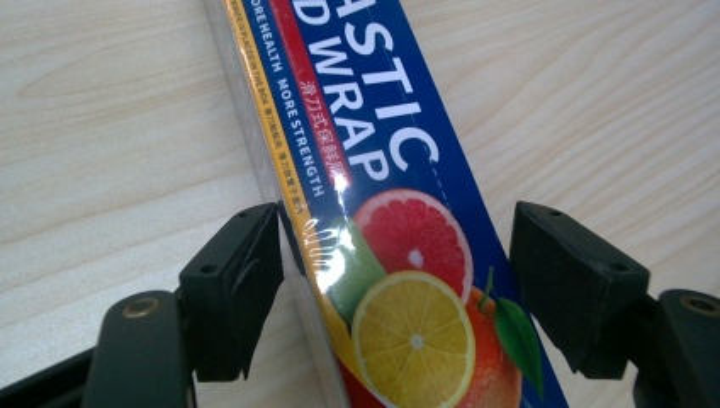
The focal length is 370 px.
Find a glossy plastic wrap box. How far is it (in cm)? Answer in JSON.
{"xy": [423, 340], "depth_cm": 6.8}
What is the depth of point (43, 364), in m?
0.11
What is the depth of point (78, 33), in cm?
13.5
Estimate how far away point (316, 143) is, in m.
0.07
